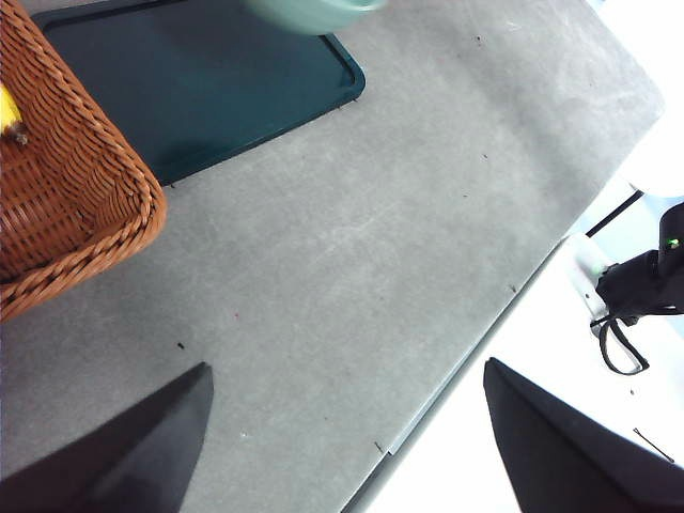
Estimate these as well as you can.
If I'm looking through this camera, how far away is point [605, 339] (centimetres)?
51.2 centimetres
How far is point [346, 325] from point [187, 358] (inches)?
4.9 inches
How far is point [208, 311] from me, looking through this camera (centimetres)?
34.2 centimetres
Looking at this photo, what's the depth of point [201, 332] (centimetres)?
33.4 centimetres
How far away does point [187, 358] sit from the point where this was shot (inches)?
12.7 inches
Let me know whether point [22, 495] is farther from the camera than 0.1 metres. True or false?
false
